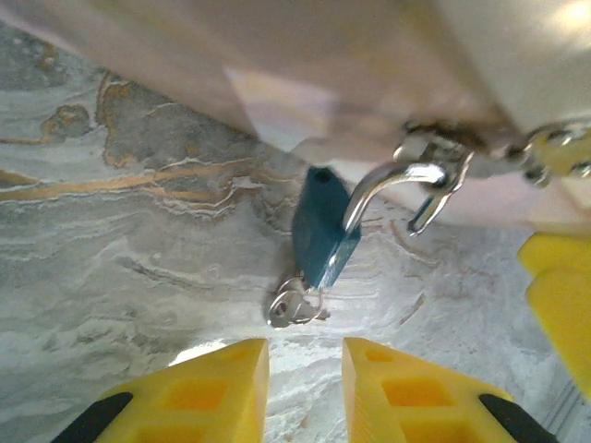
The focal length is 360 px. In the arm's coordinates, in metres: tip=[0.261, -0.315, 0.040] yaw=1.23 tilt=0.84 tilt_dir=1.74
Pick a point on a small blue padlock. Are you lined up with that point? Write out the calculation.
Small blue padlock: at (321, 234)
Spot straight below the gripper: (247, 331)
Gap right in the image ≈ 0.004 m
Gap up in the image ≈ 0.031 m
Image right, in the arm's axes = (cos(yaw), sin(yaw)) = (cos(1.23), sin(1.23)) = (0.334, 0.942)
Image up, in the arm's axes = (-sin(yaw), cos(yaw)) = (-0.942, 0.334)
Move = gap right × image right + gap up × image up = 0.004 × (0.334, 0.942) + 0.031 × (-0.942, 0.334) = (-0.028, 0.014) m
New position = tip + move = (0.261, -0.315) + (-0.028, 0.014) = (0.233, -0.301) m
Length of the move = √((-0.028)² + 0.014²) = 0.031 m
Lined up (within 0.02 m)? 0.031 ≥ 0.02, so no
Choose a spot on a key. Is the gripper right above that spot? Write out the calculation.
Key: at (292, 304)
Spot straight below the gripper: (247, 331)
Gap right in the image ≈ 0.018 m
Gap up in the image ≈ 0.005 m
Image right, in the arm's axes = (cos(yaw), sin(yaw)) = (cos(1.23), sin(1.23)) = (0.334, 0.942)
Image up, in the arm's axes = (-sin(yaw), cos(yaw)) = (-0.942, 0.334)
Move = gap right × image right + gap up × image up = 0.018 × (0.334, 0.942) + 0.005 × (-0.942, 0.334) = (0.001, 0.019) m
New position = tip + move = (0.261, -0.315) + (0.001, 0.019) = (0.262, -0.296) m
Length of the move = √(0.001² + 0.019²) = 0.019 m
Lined up (within 0.02 m)? 0.019 < 0.02, so yes
